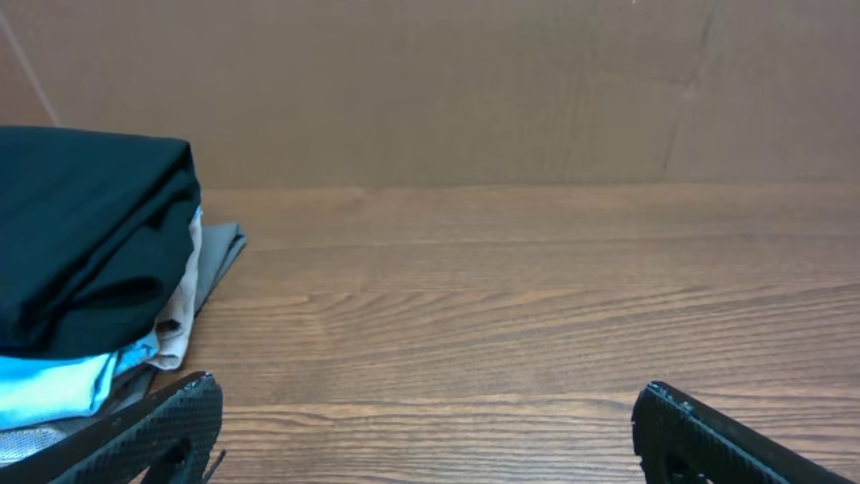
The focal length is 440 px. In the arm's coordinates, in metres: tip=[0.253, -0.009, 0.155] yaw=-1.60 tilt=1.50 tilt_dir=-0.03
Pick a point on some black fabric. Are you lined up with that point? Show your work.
Black fabric: at (100, 188)
Going straight down, the gripper lands: below the picture
Offset right in the picture ≈ -0.239 m
Offset up in the picture ≈ 0.225 m
Picture right, in the arm's axes = (cos(yaw), sin(yaw)) = (cos(-1.60), sin(-1.60)) = (-0.029, -1.000)
Picture up, in the arm's axes = (-sin(yaw), cos(yaw)) = (1.000, -0.029)
Move = offset right × picture right + offset up × picture up = -0.239 × (-0.029, -1.000) + 0.225 × (1.000, -0.029) = (0.232, 0.232) m
Target = tip + move = (0.253, -0.009) + (0.232, 0.232) = (0.485, 0.223) m
Distance to move = √(0.232² + 0.232²) = 0.328 m
Lined up (within 0.02 m)? 0.328 ≥ 0.02, so no
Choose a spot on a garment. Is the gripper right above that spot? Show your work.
Garment: at (51, 389)
Going straight down, the gripper lands: below the picture
Offset right in the picture ≈ -0.214 m
Offset up in the picture ≈ 0.107 m
Picture right, in the arm's axes = (cos(yaw), sin(yaw)) = (cos(-1.60), sin(-1.60)) = (-0.029, -1.000)
Picture up, in the arm's axes = (-sin(yaw), cos(yaw)) = (1.000, -0.029)
Move = offset right × picture right + offset up × picture up = -0.214 × (-0.029, -1.000) + 0.107 × (1.000, -0.029) = (0.113, 0.211) m
Target = tip + move = (0.253, -0.009) + (0.113, 0.211) = (0.366, 0.202) m
Distance to move = √(0.113² + 0.211²) = 0.239 m
Lined up (within 0.02 m)? 0.239 ≥ 0.02, so no
